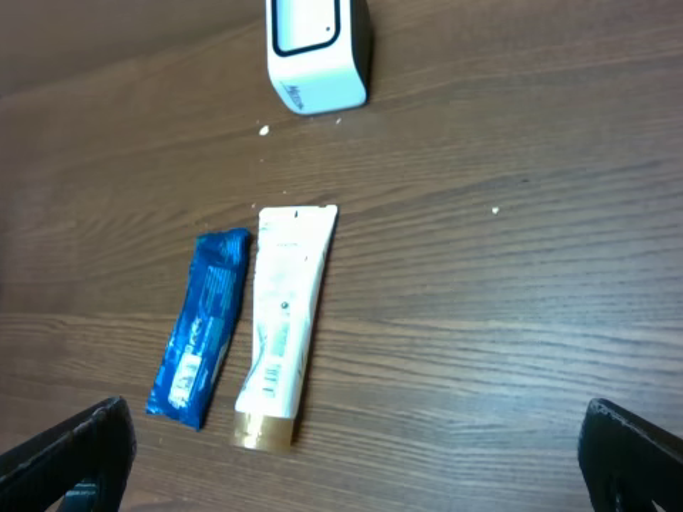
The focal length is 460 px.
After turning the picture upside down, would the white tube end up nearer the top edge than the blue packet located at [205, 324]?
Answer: no
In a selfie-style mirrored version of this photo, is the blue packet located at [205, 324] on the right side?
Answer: yes
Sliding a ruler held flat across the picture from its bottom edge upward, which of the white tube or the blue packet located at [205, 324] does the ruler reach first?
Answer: the blue packet
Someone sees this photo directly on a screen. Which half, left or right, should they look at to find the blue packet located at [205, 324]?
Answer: left
